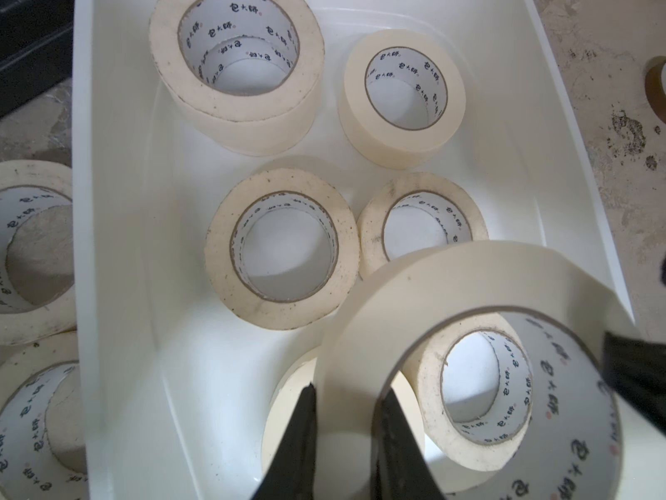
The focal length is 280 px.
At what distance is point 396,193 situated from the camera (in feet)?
0.76

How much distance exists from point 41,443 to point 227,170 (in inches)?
8.85

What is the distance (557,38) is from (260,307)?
46.8 centimetres

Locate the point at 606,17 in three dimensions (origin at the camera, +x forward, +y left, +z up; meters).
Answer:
(0.353, -0.374, 0.298)

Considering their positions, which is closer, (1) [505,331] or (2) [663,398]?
(2) [663,398]

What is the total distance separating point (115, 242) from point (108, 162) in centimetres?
4.4

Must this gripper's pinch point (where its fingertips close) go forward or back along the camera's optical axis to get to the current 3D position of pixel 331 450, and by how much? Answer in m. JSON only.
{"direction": "back", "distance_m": 0.018}

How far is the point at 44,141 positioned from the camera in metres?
0.24

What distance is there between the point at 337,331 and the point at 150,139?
0.21 meters

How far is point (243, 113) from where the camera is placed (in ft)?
0.61

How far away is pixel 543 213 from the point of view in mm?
231

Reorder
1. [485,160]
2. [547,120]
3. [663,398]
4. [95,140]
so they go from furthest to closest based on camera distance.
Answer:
[485,160], [547,120], [95,140], [663,398]

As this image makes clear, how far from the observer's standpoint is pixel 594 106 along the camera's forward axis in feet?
1.07

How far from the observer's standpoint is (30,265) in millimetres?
229

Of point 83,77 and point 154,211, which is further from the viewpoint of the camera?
point 154,211

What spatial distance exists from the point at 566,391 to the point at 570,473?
2.5 cm

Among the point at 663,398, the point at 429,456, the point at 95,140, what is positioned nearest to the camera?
the point at 663,398

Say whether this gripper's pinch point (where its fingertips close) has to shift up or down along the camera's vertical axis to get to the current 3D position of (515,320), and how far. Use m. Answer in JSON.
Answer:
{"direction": "up", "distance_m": 0.025}

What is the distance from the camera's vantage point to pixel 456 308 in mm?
80

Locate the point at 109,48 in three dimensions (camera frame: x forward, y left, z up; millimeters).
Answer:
(180, 137, 116)

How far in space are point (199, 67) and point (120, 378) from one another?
0.689 feet

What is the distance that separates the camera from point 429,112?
287 mm

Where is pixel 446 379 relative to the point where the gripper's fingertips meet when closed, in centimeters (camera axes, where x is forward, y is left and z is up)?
(15.2, -9.7, -6.0)

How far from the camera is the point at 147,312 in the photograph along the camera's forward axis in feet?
0.60

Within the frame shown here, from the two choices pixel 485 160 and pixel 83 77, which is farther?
pixel 485 160

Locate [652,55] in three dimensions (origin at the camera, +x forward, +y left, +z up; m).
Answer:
(0.353, -0.441, 0.251)

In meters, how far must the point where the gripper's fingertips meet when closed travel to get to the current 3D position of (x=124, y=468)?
0.13
